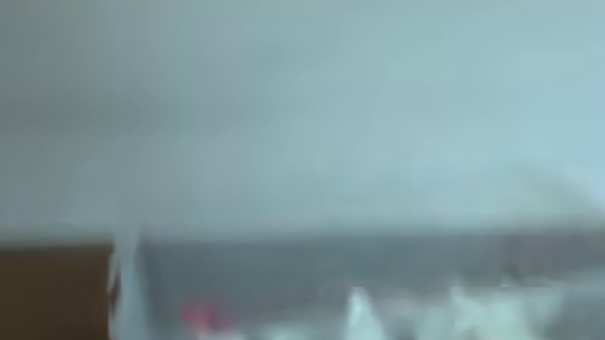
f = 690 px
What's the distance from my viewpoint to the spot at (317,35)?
0.610 meters
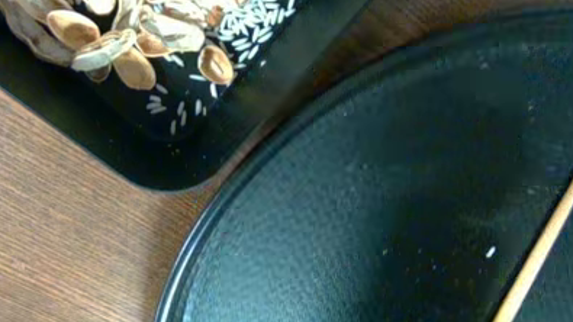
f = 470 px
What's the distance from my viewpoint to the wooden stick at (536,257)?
0.266 meters
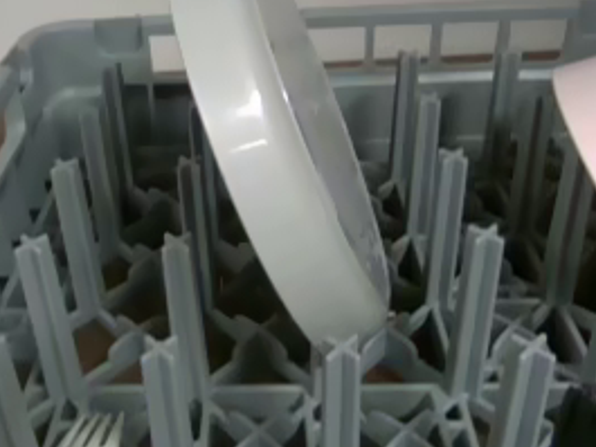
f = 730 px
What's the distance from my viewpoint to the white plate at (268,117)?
0.211 meters
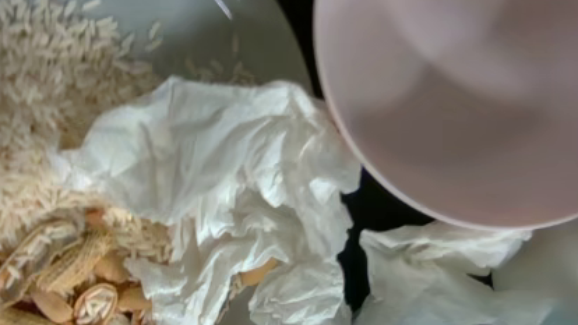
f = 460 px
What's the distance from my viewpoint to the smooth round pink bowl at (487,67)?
0.181 meters
